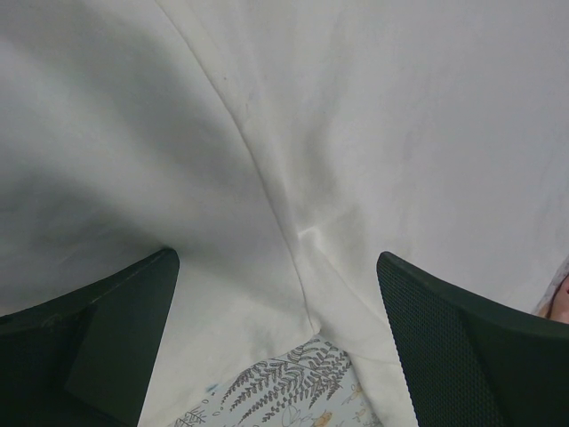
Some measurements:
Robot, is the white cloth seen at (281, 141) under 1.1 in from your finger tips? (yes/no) no
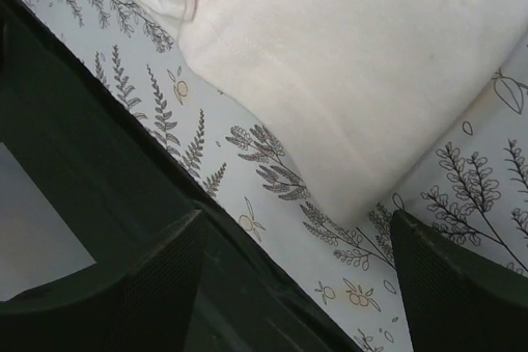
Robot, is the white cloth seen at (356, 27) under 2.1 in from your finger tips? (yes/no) no
